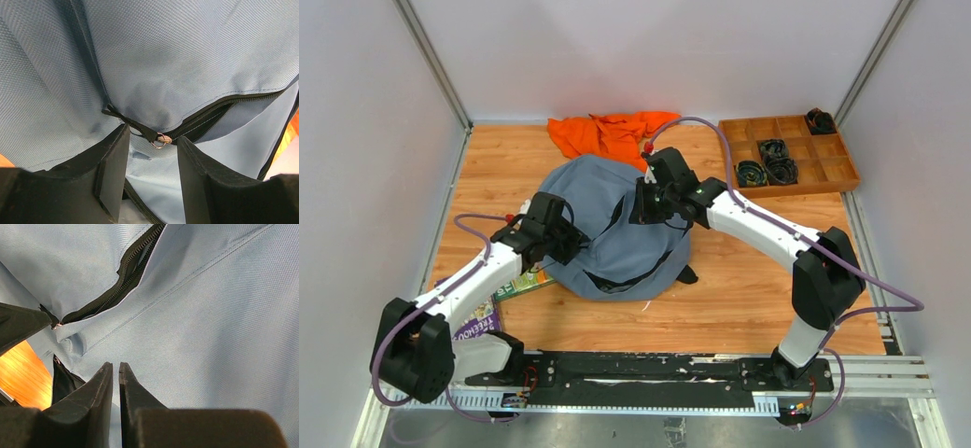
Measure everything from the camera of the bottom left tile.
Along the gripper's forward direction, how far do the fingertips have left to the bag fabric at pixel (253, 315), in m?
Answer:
Looks like 0.048 m.
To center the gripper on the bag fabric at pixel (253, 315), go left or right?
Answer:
I'd say right.
